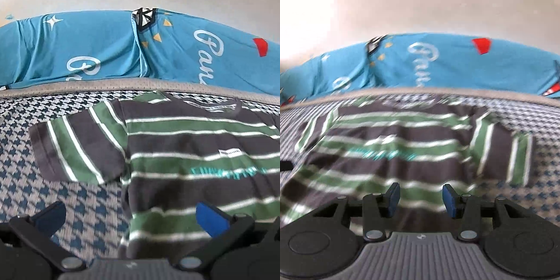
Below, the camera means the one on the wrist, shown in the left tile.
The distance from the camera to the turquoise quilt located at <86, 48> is 16.0 in.
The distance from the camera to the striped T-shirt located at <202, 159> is 11.0 in.
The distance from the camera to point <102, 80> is 16.5 in.
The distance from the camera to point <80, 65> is 16.4 in.
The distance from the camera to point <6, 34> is 13.9 in.
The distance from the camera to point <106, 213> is 8.4 in.
